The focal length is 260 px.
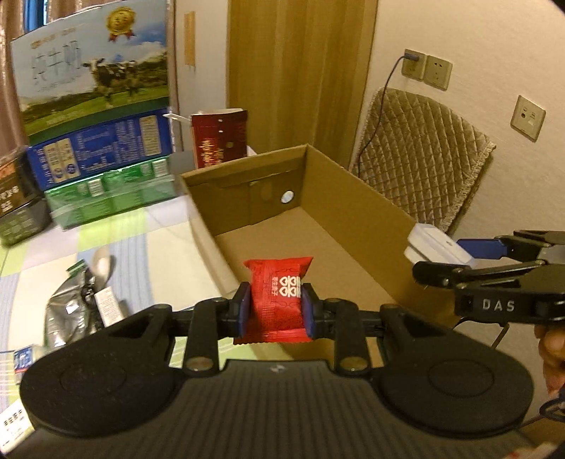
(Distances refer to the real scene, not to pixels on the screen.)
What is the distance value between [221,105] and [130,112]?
1.176ft

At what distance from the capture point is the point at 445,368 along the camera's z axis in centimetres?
5.0

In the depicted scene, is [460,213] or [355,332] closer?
[355,332]

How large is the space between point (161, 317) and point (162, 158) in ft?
1.35

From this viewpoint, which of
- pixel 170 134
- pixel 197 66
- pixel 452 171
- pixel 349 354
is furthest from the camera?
pixel 197 66

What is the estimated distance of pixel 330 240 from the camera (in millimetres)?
436

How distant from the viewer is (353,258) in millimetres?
408

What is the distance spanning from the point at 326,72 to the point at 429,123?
340 millimetres

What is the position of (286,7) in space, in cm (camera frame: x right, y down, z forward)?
(2.0, -55.8, 50.8)

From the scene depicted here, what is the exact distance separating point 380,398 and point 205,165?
47.1cm

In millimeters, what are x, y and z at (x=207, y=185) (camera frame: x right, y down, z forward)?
(-98, -55, 353)

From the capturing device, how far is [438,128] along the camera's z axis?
57.8 centimetres

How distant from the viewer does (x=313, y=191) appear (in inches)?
17.48

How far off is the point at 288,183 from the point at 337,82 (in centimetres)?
51.8

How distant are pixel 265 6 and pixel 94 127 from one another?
0.49 m

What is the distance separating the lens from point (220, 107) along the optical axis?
67.6cm

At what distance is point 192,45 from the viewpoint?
0.74 metres

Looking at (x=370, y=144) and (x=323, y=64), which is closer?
(x=323, y=64)

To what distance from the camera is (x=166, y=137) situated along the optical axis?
0.41 metres

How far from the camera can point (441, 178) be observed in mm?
602

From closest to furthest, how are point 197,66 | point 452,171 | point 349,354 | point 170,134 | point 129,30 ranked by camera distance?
point 349,354, point 129,30, point 170,134, point 452,171, point 197,66

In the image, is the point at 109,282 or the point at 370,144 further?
the point at 370,144

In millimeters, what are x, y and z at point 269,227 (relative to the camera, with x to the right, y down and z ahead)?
(-15, 5, 446)
